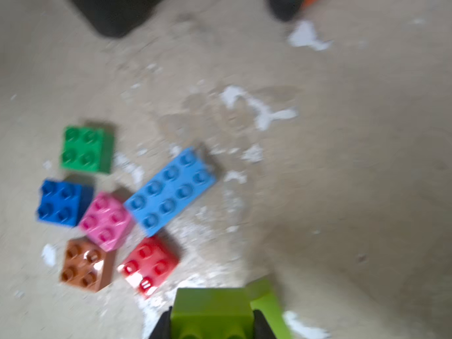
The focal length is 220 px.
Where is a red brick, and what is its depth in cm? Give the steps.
Pixel: (149, 265)
Edge pixels: (132, 250), (165, 280)
Span in pixels = √((165 - 132)² + (280 - 250)²) = 45 px
Physical span ≈ 3.2 cm
Distance = focal length × physical span / span in pixels = 220 × 3.2 / 45 = 15.6 cm
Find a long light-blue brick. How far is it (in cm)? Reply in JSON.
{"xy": [169, 192], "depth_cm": 16.4}
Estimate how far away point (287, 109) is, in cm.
17.8
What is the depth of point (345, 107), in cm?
17.4
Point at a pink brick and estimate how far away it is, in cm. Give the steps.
Pixel: (105, 221)
Edge pixels: (93, 241), (122, 202)
Span in pixels = √((122 - 93)² + (241 - 202)²) = 49 px
Physical span ≈ 3.5 cm
Distance = focal length × physical span / span in pixels = 220 × 3.5 / 49 = 15.7 cm
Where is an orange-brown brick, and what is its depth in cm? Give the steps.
Pixel: (85, 265)
Edge pixels: (64, 258), (112, 270)
Span in pixels = √((112 - 64)² + (270 - 258)²) = 49 px
Physical span ≈ 3.7 cm
Distance = focal length × physical span / span in pixels = 220 × 3.7 / 49 = 16.6 cm
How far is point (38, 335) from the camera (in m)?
0.191
